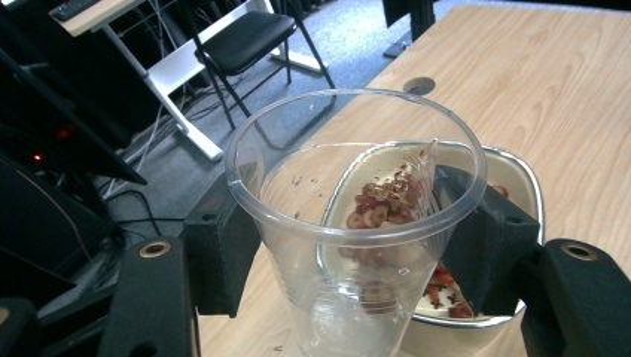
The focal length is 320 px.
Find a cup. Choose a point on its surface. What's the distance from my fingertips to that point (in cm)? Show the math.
Where the fingertips would meet: pixel (342, 200), depth ≈ 11.4 cm
Cup: pixel (335, 146), depth ≈ 13.5 cm
Forward = object depth - fingertip depth = 13.5 - 11.4 = 2.1 cm
Right of the fingertips ≈ -0.1 cm
Down from the fingertips ≈ -2.1 cm
Distance = √(forward² + right² + down²) = √(2.1² + (-0.1)² + (-2.1)²) = 3.0 cm
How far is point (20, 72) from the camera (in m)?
1.035
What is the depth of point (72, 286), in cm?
123.3
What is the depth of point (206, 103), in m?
1.949
